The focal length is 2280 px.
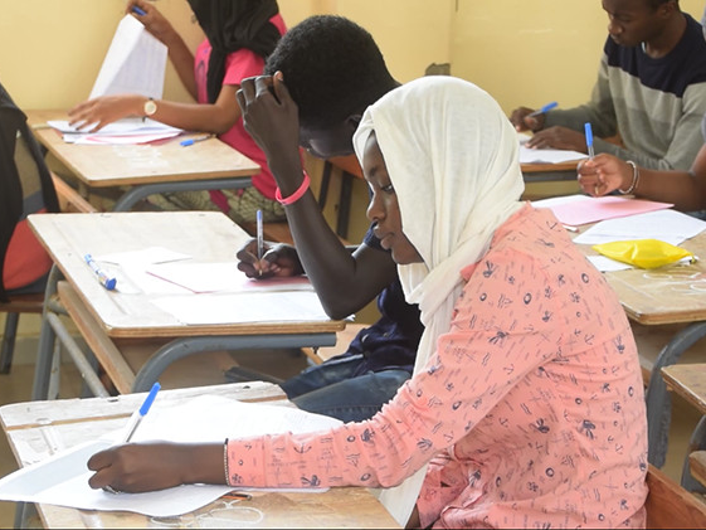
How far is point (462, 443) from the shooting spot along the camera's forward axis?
3264 mm

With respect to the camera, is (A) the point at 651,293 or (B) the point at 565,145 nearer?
(A) the point at 651,293

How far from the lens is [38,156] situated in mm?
6551

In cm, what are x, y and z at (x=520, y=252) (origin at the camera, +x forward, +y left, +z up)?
(292, -22, 2)

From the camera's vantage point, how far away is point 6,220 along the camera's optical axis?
6341 mm

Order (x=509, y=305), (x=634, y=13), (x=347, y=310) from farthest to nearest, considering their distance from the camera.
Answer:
(x=634, y=13), (x=347, y=310), (x=509, y=305)

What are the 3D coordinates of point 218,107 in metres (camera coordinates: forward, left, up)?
(7.66, 0.45, 0.53)

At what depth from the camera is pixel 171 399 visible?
3504mm

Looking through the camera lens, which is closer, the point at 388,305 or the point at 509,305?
the point at 509,305

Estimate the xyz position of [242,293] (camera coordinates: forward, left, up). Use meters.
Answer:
(4.53, 0.22, -0.06)

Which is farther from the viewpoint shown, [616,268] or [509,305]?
[616,268]

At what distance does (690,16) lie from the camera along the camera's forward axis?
7334mm

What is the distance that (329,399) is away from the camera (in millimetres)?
3856

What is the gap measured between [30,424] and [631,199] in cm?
308

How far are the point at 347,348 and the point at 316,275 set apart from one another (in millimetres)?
651

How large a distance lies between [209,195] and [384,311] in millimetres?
3405

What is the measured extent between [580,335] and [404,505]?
39 cm

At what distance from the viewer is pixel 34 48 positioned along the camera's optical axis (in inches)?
323

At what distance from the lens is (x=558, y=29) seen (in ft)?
29.8

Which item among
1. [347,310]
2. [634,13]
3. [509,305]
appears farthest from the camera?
[634,13]

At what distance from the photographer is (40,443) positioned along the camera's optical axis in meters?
3.16

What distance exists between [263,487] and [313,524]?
0.16 metres

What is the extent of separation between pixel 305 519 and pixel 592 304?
494 millimetres
